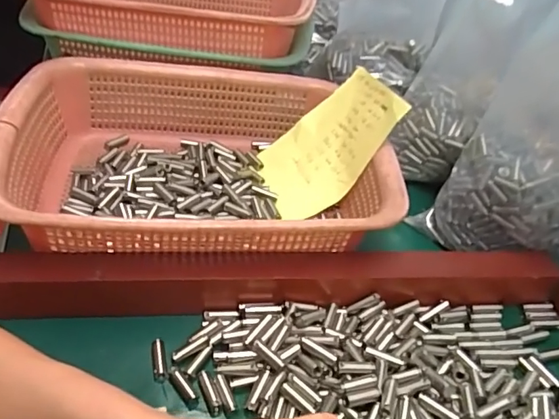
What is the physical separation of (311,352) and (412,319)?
0.089 metres

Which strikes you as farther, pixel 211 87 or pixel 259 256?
pixel 211 87

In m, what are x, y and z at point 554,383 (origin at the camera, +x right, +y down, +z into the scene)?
(0.186, 0.118, 0.338)

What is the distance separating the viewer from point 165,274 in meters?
0.326

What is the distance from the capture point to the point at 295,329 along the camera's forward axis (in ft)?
1.079

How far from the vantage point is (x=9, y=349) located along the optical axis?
0.245 metres

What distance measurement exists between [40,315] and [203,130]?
244mm

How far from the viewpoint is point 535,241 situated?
0.387 metres

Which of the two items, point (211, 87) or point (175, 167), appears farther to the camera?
point (211, 87)

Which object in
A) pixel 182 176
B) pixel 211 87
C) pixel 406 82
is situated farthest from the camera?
pixel 406 82

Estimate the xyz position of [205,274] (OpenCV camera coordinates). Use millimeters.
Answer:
(-50, 44, 328)

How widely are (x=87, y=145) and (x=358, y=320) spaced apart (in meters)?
0.305

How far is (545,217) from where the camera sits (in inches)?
14.48

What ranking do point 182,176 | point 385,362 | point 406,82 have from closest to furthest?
point 385,362, point 182,176, point 406,82

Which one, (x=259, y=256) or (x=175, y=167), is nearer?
(x=259, y=256)

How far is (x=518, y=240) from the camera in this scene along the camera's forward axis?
0.390 metres

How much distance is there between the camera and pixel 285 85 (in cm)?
49.1

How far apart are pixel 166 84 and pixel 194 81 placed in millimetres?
27

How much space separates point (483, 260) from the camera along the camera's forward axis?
0.376m

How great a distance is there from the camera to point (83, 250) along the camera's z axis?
326mm

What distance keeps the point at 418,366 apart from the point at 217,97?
306mm

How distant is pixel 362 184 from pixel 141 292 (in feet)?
0.663

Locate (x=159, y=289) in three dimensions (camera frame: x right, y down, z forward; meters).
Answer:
(-0.079, 0.053, 0.326)
